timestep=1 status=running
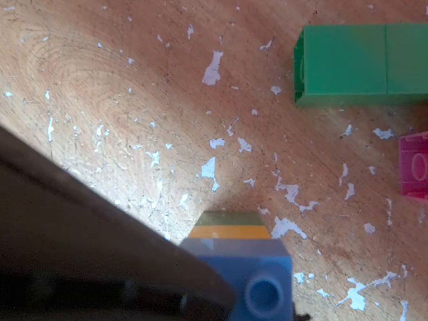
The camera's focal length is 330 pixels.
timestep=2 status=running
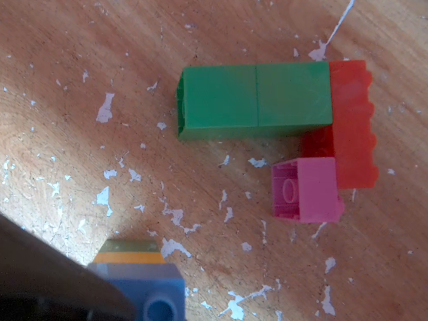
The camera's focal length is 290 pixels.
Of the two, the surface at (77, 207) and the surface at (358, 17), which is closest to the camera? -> surface at (77, 207)
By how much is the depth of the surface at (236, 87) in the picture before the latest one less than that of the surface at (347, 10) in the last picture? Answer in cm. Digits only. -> 3.9
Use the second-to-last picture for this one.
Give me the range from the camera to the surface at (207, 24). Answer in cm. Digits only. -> 18.7
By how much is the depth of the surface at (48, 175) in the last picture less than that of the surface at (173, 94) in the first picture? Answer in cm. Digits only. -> 2.6
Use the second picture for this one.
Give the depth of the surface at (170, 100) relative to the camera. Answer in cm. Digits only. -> 18.7
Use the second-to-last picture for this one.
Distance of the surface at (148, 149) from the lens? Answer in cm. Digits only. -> 18.8
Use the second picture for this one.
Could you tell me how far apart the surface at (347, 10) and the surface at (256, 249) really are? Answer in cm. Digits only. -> 15.5
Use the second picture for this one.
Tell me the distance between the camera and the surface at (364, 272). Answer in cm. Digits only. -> 20.3
